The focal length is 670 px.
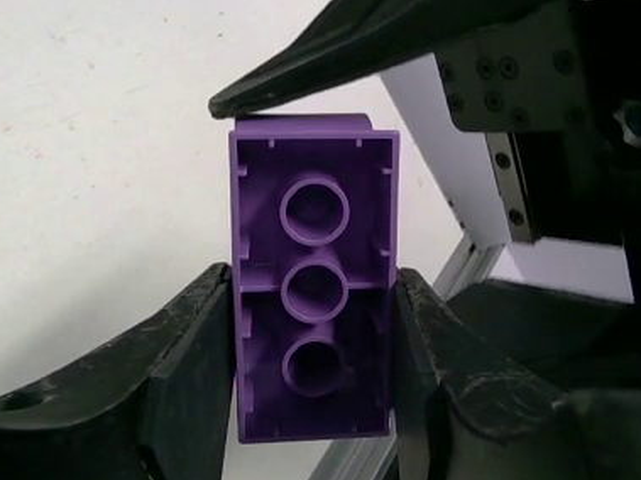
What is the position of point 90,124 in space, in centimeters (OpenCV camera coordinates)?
(-14.2, -7.2, 41.1)

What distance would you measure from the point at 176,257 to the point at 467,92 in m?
0.280

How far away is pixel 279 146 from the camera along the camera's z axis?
0.428 ft

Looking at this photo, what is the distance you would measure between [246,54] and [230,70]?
1.09 inches

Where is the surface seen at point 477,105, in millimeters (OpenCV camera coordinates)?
(47, -40, 196)

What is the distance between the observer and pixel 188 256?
442 mm

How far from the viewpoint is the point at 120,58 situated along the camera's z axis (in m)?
0.441

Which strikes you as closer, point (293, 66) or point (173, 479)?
point (173, 479)

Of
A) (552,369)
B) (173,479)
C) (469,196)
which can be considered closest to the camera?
(173,479)

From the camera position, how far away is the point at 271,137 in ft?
0.408

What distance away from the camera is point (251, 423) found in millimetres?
138

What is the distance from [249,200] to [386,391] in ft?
0.157

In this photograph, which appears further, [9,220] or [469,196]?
[469,196]

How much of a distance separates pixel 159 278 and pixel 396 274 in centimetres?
31.0

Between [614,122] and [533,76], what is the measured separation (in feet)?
0.083

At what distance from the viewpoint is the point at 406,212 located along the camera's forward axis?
65.4 centimetres

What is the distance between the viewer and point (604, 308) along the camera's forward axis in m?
0.181

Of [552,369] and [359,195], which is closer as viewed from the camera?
[359,195]

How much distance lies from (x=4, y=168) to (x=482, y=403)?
35.1 centimetres

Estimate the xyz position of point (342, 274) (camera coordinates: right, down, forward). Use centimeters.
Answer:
(0.4, 0.7, 12.9)

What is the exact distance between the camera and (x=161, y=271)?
42.4cm

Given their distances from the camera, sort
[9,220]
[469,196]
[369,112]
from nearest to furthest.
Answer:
[9,220] < [369,112] < [469,196]

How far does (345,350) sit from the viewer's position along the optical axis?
0.455 ft
